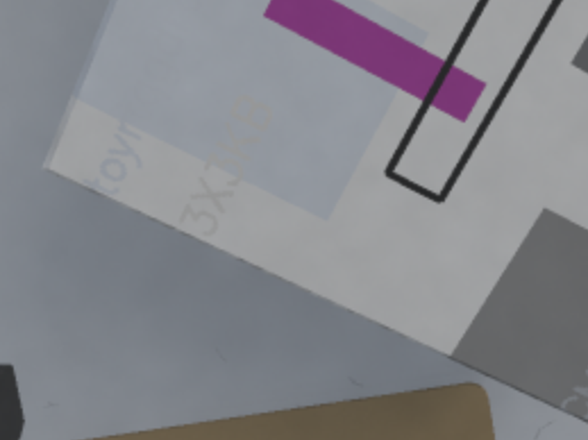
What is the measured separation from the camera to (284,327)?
6.55 inches

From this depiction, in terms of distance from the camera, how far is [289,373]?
0.17 m

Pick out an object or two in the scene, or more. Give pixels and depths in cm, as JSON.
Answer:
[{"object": "box", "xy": [502, 32], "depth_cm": 11.5}]

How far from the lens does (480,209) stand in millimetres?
123

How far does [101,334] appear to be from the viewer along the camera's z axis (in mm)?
170

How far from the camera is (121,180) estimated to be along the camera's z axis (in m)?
0.13
